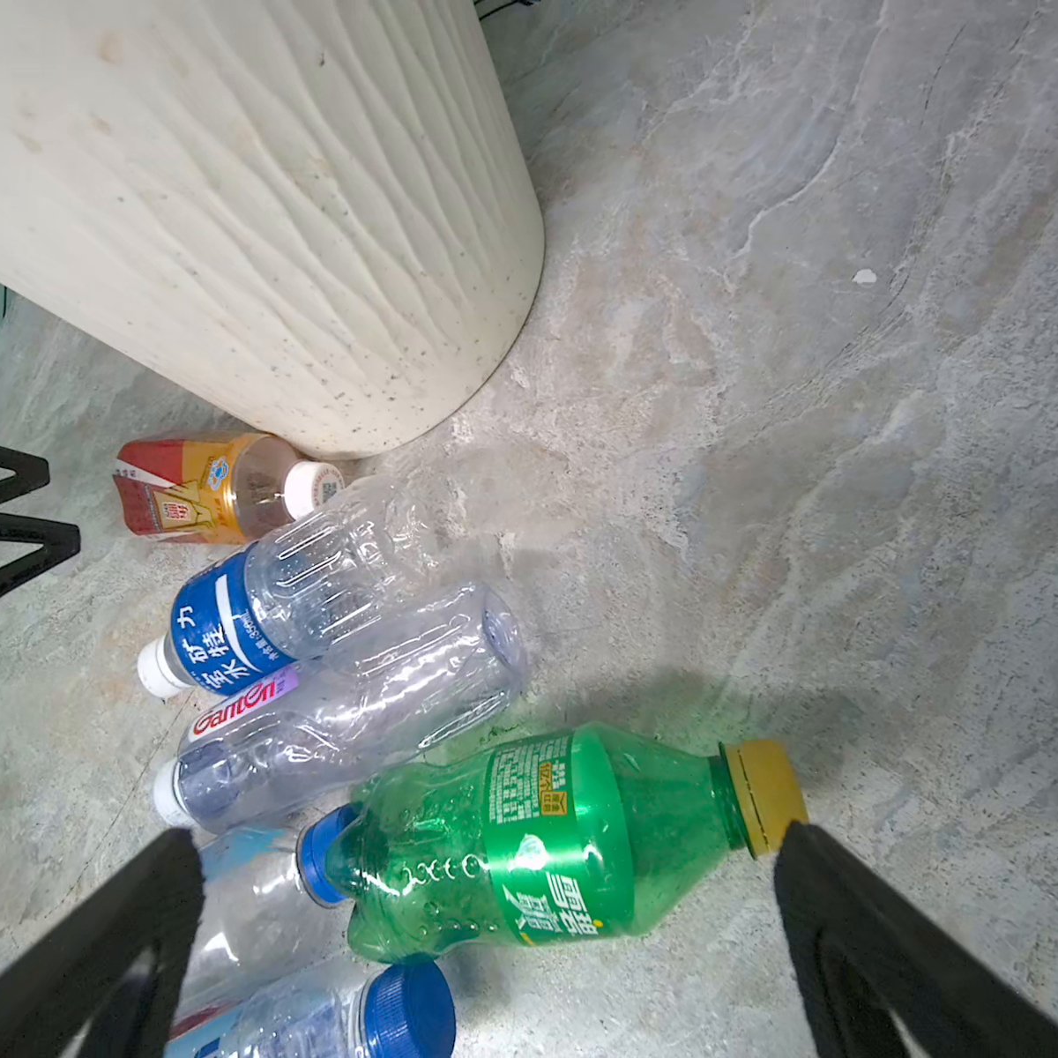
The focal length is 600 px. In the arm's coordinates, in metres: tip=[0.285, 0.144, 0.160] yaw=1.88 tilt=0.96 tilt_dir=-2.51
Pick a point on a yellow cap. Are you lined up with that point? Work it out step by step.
Yellow cap: pixel (764, 780)
Where the gripper would land, going straight down: (613, 837)
Gap right in the picture ≈ 0.043 m
Gap up in the picture ≈ 0.014 m
Picture right, in the arm's axes = (cos(yaw), sin(yaw)) = (cos(1.88), sin(1.88)) = (-0.304, 0.953)
Picture up, in the arm's axes = (-sin(yaw), cos(yaw)) = (-0.953, -0.304)
Move = gap right * picture right + gap up * picture up = 0.043 * (-0.304, 0.953) + 0.014 * (-0.953, -0.304) = (-0.026, 0.037) m
Goal = tip + move = (0.285, 0.144) + (-0.026, 0.037) = (0.259, 0.181) m
Distance to move = sqrt((-0.026)^2 + 0.037^2) = 0.045 m
Lined up (within 0.02 m)? 0.045 >= 0.02, so no
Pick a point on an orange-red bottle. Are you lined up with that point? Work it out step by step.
Orange-red bottle: pixel (206, 490)
Where the gripper would land, going straight down: (613, 837)
Gap right in the picture ≈ -0.204 m
Gap up in the picture ≈ 0.152 m
Picture right, in the arm's axes = (cos(yaw), sin(yaw)) = (cos(1.88), sin(1.88)) = (-0.304, 0.953)
Picture up, in the arm's axes = (-sin(yaw), cos(yaw)) = (-0.953, -0.304)
Move = gap right * picture right + gap up * picture up = -0.204 * (-0.304, 0.953) + 0.152 * (-0.953, -0.304) = (-0.083, -0.241) m
Goal = tip + move = (0.285, 0.144) + (-0.083, -0.241) = (0.202, -0.097) m
Distance to move = sqrt((-0.083)^2 + (-0.241)^2) = 0.255 m
Lined up (within 0.02 m)? 0.255 >= 0.02, so no
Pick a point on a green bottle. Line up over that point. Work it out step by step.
Green bottle: pixel (541, 843)
Where the gripper would land, going straight down: (613, 837)
Gap right in the picture ≈ -0.021 m
Gap up in the picture ≈ -0.002 m
Picture right, in the arm's axes = (cos(yaw), sin(yaw)) = (cos(1.88), sin(1.88)) = (-0.304, 0.953)
Picture up, in the arm's axes = (-sin(yaw), cos(yaw)) = (-0.953, -0.304)
Move = gap right * picture right + gap up * picture up = -0.021 * (-0.304, 0.953) + (-0.002) * (-0.953, -0.304) = (0.008, -0.019) m
Goal = tip + move = (0.285, 0.144) + (0.008, -0.019) = (0.293, 0.125) m
Distance to move = sqrt(0.008^2 + (-0.019)^2) = 0.021 m
Lined up before moving (within 0.02 m)? 0.021 >= 0.02, so no
